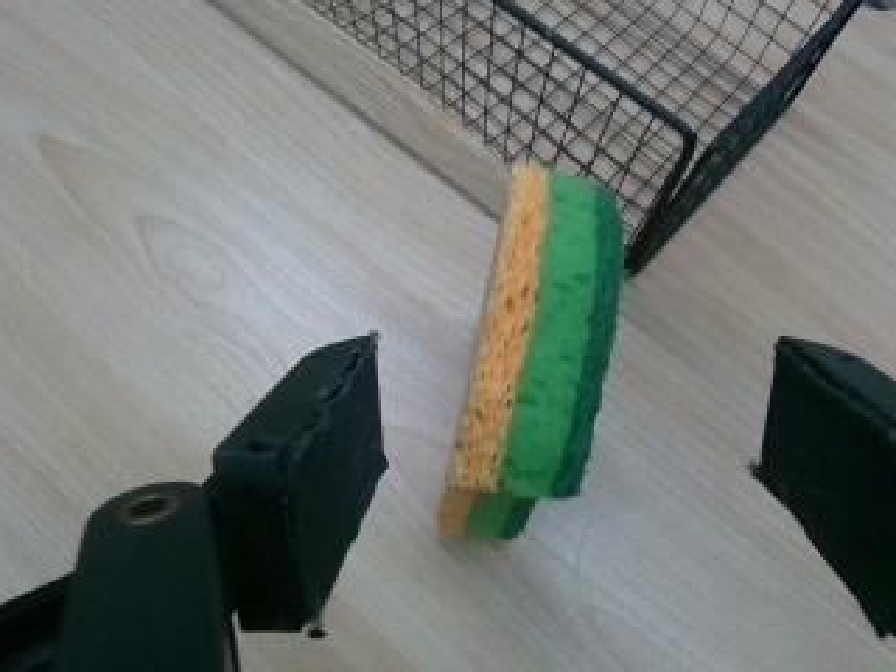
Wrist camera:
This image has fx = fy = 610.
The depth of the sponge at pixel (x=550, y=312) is 0.12 metres.
